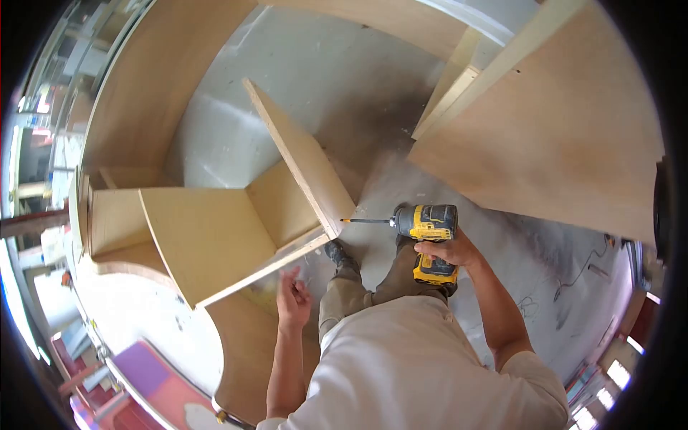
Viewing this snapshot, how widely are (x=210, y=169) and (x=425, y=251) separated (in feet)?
5.179

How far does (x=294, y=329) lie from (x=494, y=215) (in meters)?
1.395

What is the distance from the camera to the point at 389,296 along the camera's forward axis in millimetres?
549

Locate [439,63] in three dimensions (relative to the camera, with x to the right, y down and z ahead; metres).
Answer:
(0.769, -1.090, 1.201)

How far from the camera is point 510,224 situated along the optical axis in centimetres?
119.7

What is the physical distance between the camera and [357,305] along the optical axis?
0.577 m

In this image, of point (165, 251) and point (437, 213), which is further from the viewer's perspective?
point (165, 251)

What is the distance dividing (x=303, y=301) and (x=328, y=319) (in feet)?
0.502

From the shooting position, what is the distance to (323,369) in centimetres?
33.1

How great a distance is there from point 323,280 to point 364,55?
5.016 ft

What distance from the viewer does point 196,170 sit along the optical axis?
145.9 centimetres

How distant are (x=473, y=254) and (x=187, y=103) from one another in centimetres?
214.3

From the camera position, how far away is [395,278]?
2.150ft

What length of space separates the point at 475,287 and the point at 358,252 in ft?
3.241

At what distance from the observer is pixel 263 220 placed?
52.10 inches

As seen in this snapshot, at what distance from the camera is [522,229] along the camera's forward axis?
3.836ft

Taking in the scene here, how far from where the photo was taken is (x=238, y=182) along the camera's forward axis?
145.9 centimetres

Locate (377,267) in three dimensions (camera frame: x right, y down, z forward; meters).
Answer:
(0.280, 0.363, 1.393)

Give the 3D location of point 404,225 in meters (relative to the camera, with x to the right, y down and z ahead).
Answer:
(0.125, 0.023, 0.385)
